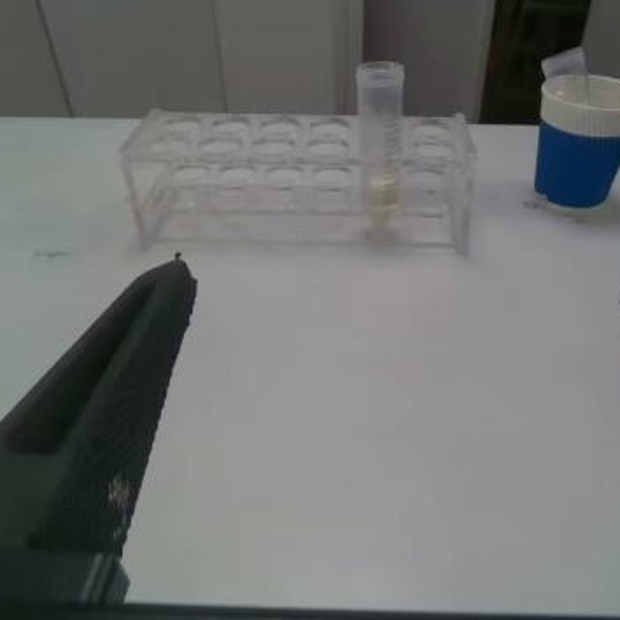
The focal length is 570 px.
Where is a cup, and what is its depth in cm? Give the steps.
Position in the image: (594, 105)
Edges: (586, 209), (596, 76)
Span in pixels = √((596 − 586)² + (209 − 76)²) = 133 px
Actual span ≈ 10.1 cm
Distance = focal length × actual span ÷ span in pixels = 570 × 10.1 ÷ 133 = 43.3 cm
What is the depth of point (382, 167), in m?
0.387
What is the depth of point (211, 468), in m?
0.272
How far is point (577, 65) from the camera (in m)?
0.429
